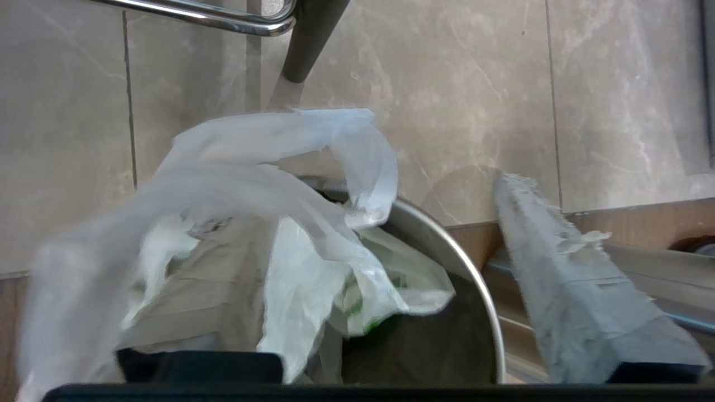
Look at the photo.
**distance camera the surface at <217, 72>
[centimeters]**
42.6 cm.

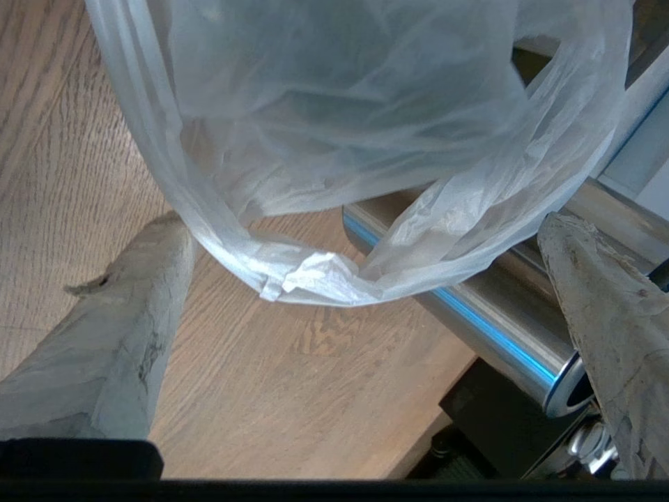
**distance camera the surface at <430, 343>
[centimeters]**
95.5 cm.

